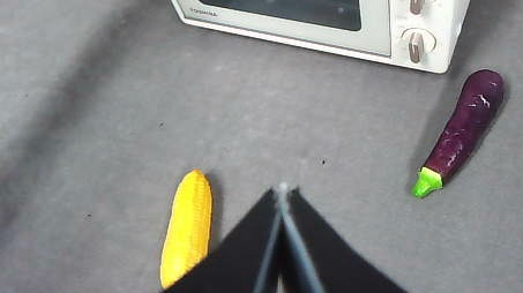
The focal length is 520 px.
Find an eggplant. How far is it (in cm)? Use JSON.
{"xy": [480, 96], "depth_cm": 55.3}
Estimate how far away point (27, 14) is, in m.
0.83
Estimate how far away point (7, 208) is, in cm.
62.6
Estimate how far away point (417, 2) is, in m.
0.51
